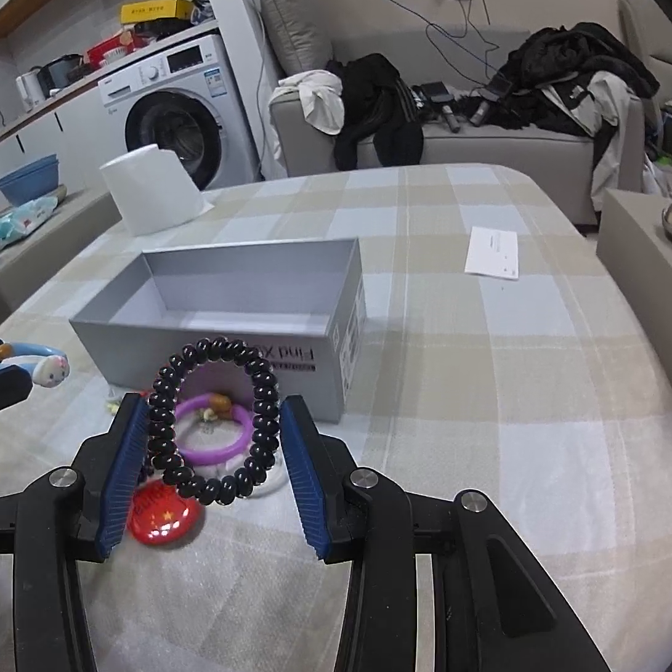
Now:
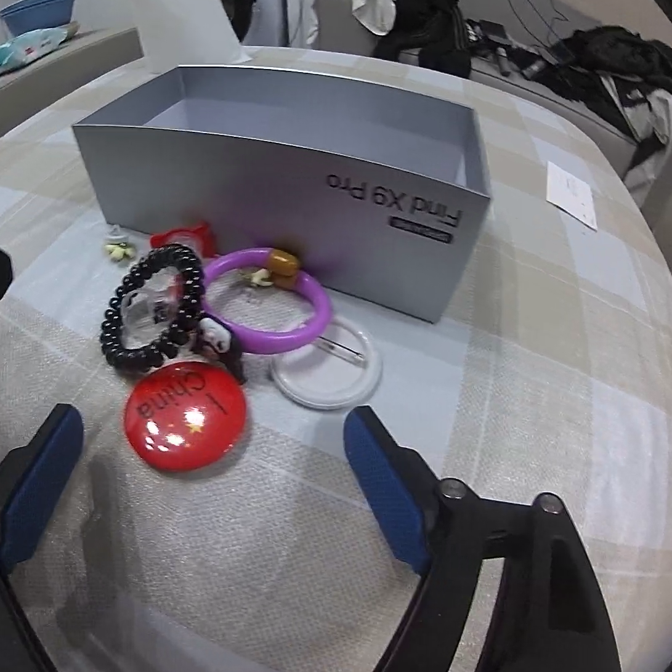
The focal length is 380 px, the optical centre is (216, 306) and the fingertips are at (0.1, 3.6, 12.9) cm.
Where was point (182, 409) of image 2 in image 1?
[160, 507]
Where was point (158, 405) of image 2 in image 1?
[145, 506]
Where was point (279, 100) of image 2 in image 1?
[222, 270]
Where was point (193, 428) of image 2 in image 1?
[168, 518]
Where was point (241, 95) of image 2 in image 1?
[194, 270]
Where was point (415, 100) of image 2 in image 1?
[317, 250]
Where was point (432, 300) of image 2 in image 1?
[328, 407]
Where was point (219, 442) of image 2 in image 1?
[185, 525]
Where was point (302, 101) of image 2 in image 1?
[238, 269]
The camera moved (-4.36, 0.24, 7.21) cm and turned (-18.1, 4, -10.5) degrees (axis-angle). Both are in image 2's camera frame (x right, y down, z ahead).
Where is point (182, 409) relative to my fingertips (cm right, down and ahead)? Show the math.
Same point in image 1: (160, 507)
Lens distortion: too large to triangulate
Depth by eye ≈ 12.4 cm
Right of the camera = (x - centre x) · depth / focal length = (182 - 216) · 12.4 / 380 = -1.1 cm
Down from the camera = (y - centre y) · depth / focal length = (409 - 306) · 12.4 / 380 = 3.4 cm
From the fingertips = (right, down, depth) - fingertips = (-1.1, 3.4, 12.4) - (0.1, 3.6, 12.9) = (-1.2, -0.2, -0.5) cm
Between the fingers? yes
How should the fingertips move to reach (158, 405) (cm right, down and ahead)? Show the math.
Same point in image 1: (145, 506)
Lens distortion: too large to triangulate
Depth by eye ≈ 12.5 cm
Right of the camera ≈ -2.0 cm
Down from the camera ≈ 3.4 cm
From the fingertips = (right, down, depth) - fingertips = (-2.0, 3.4, 12.5) - (0.1, 3.6, 12.9) = (-2.1, -0.2, -0.4) cm
Between the fingers? maybe
